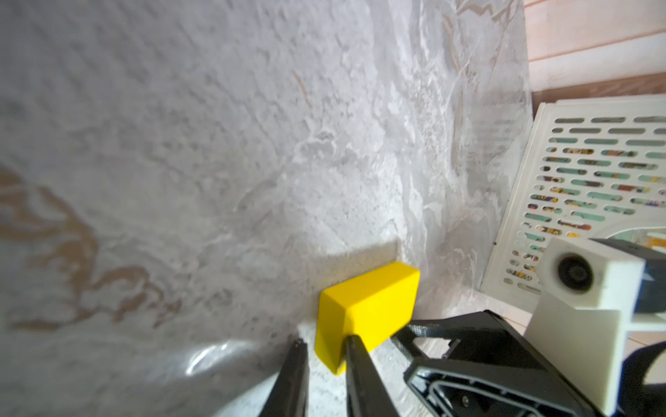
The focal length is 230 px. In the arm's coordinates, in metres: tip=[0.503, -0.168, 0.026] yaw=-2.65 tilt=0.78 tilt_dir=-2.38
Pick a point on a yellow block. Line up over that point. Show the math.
Yellow block: at (366, 307)
Going straight down, the gripper lands at: (326, 345)
Offset right in the image ~ 0.016 m
Offset up in the image ~ 0.012 m
Image right, in the arm's axes = (cos(yaw), sin(yaw)) = (cos(-2.65), sin(-2.65)) = (-0.882, -0.472)
Image up, in the arm's axes = (-sin(yaw), cos(yaw)) = (0.472, -0.882)
Move = offset right * image right + offset up * image up = 0.016 * (-0.882, -0.472) + 0.012 * (0.472, -0.882) = (-0.008, -0.018) m
Goal = tip + move = (0.503, -0.168) + (-0.008, -0.018) = (0.495, -0.186) m
Length of the move = sqrt((-0.008)**2 + (-0.018)**2) = 0.01970 m
Lined up before moving (within 0.02 m)? 0.01970 < 0.02, so yes
